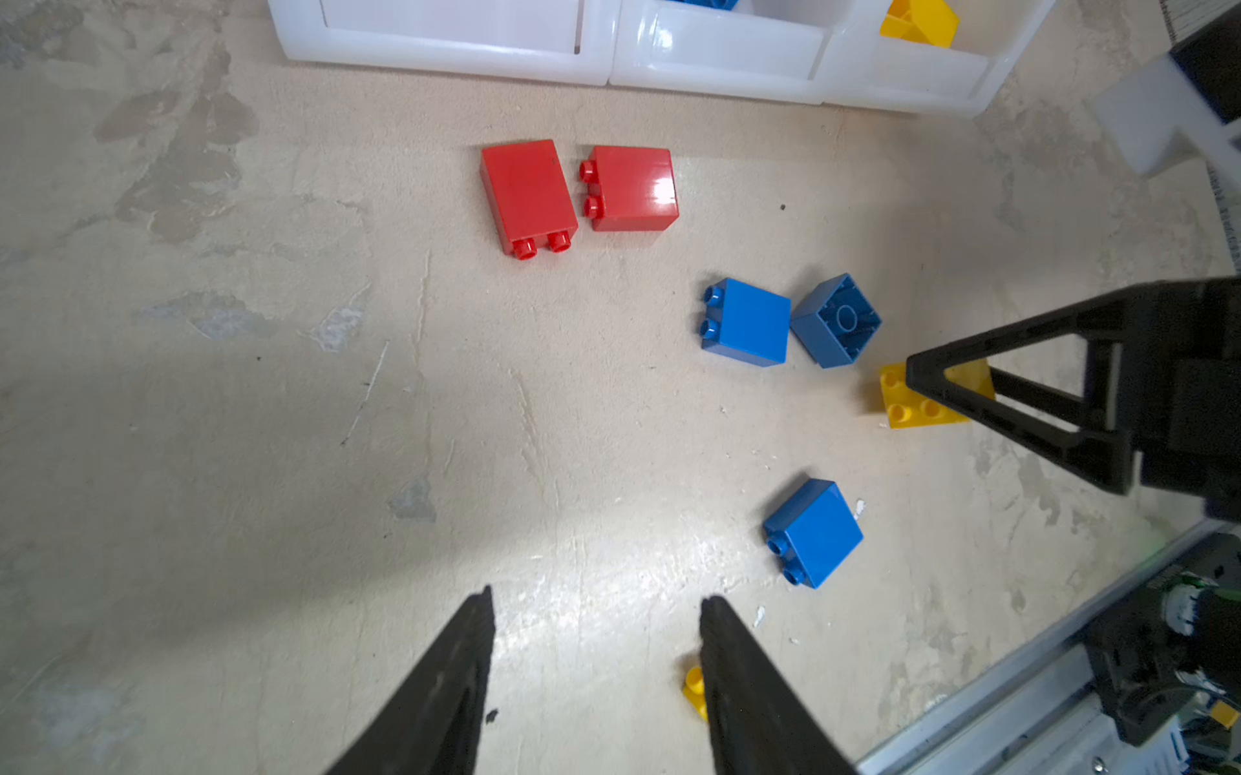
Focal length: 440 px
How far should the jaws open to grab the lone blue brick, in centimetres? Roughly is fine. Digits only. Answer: 4
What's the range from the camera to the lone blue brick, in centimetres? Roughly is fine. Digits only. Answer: 21
